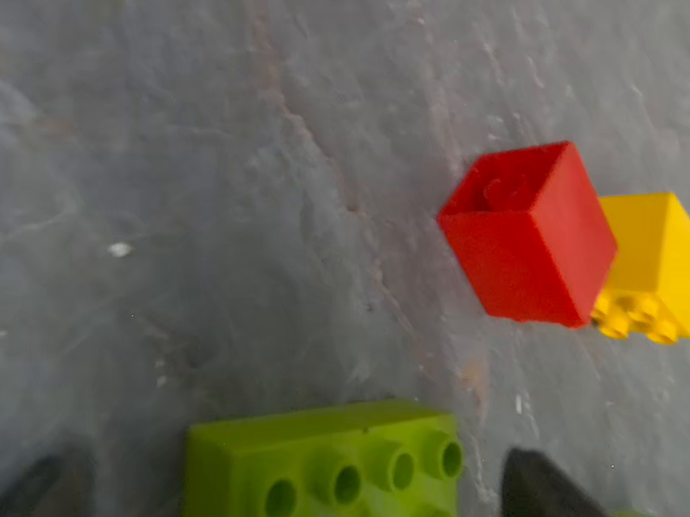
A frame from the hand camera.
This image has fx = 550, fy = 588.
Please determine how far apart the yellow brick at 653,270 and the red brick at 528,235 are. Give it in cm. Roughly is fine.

about 8 cm

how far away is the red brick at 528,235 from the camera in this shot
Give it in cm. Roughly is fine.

about 15 cm

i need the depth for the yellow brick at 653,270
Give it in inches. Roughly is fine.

about 8 in

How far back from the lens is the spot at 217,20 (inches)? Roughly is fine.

about 5 in

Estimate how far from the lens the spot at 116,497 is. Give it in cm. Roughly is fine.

about 11 cm

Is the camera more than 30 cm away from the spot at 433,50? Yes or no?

no

